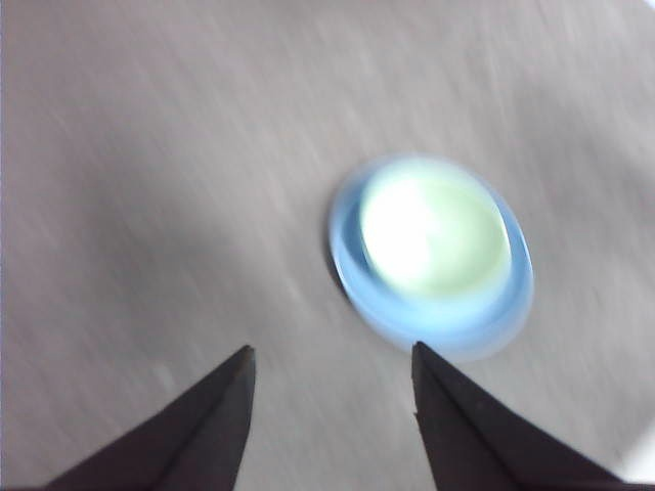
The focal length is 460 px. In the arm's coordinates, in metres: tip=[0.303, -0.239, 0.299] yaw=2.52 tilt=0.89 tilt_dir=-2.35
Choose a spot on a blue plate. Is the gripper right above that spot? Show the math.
Blue plate: pixel (469, 327)
Going straight down, the gripper lands at: (269, 457)
Error right in the picture ≈ 0.178 m
Error up in the picture ≈ 0.113 m
Picture right, in the arm's axes = (cos(yaw), sin(yaw)) = (cos(2.52), sin(2.52)) = (-0.813, 0.582)
Picture up, in the arm's axes = (-sin(yaw), cos(yaw)) = (-0.582, -0.813)
Move = error right · picture right + error up · picture up = 0.178 · (-0.813, 0.582) + 0.113 · (-0.582, -0.813) = (-0.210, 0.012) m
Target = tip + move = (0.303, -0.239) + (-0.210, 0.012) = (0.093, -0.227) m
Length of the move = √((-0.210)² + 0.012²) = 0.210 m
Lined up (within 0.02 m)? 0.210 ≥ 0.02, so no
